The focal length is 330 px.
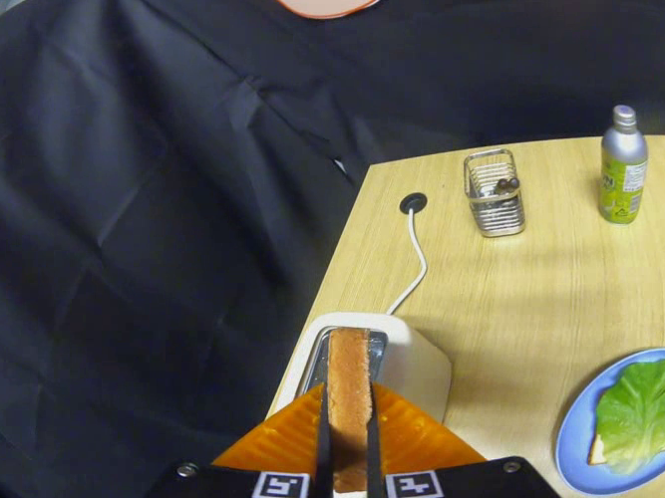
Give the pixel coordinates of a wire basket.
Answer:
(495, 192)

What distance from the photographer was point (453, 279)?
17.54 inches

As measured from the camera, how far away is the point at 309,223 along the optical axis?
3.098 ft

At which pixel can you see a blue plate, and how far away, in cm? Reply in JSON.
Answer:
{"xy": [576, 442], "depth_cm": 20.6}

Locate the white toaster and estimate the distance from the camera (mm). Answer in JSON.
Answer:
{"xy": [401, 359], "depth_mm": 246}

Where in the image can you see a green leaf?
(642,413)

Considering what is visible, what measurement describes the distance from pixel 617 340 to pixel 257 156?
0.857m

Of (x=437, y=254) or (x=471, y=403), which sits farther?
(x=437, y=254)

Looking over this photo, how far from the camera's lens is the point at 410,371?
247 millimetres

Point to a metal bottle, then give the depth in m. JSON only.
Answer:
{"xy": [622, 166], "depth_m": 0.246}

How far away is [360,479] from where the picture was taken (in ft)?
0.310

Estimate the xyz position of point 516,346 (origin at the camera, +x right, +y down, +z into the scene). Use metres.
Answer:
(0.222, 0.135, 0.335)

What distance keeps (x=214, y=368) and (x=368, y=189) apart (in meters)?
0.607

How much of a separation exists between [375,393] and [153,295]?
2.203ft

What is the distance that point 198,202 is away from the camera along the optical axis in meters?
0.750

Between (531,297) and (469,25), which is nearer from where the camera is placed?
(531,297)

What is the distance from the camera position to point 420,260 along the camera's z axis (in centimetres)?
49.9

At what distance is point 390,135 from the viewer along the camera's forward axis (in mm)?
873

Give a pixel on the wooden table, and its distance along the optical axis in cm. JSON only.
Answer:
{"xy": [550, 303], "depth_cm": 33.8}

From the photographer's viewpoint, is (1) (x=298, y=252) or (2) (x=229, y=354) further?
(1) (x=298, y=252)

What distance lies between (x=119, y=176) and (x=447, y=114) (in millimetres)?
776

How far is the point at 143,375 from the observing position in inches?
23.16

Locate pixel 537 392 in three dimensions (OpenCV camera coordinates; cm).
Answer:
(23.1, 18.8, 28.4)
